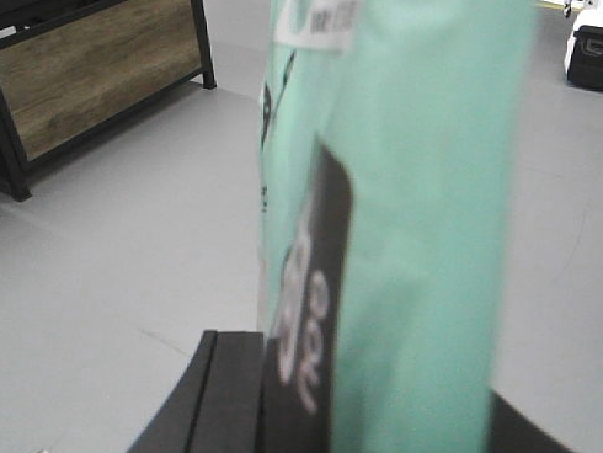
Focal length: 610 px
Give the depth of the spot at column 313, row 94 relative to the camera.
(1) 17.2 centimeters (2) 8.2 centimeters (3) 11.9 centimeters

2

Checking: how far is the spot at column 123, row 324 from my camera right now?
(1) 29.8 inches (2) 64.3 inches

2

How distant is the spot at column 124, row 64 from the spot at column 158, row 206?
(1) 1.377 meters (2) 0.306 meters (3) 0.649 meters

3

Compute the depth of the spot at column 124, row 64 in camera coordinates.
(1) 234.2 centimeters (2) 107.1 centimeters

1

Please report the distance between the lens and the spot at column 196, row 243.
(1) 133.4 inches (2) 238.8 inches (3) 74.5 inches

3

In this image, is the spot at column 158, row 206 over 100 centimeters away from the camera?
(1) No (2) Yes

2

